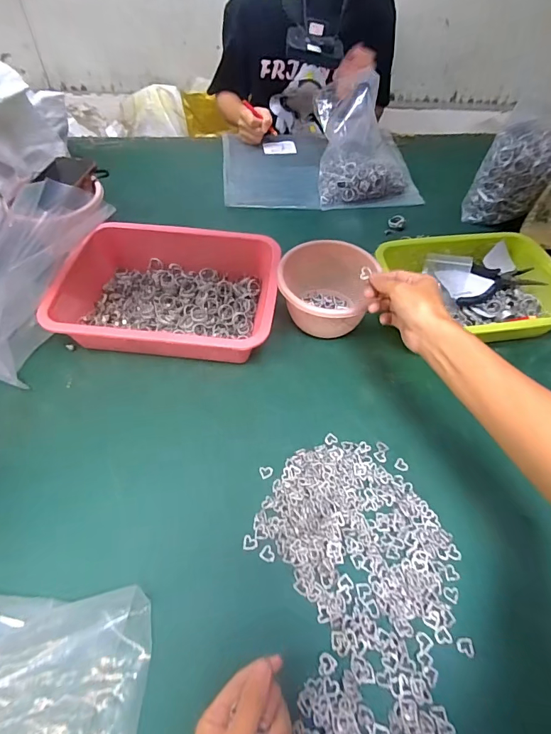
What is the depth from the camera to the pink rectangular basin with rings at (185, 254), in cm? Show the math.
Edges: (53, 281), (276, 304)
Actual size across the view ≈ 33.6 cm
Size in the image = √((276 - 53)² + (304 - 281)²) = 224 px
Focal length ≈ 410 px
Depth = focal length · actual size / size in the image = 410 · 33.6 / 224 = 61.5 cm
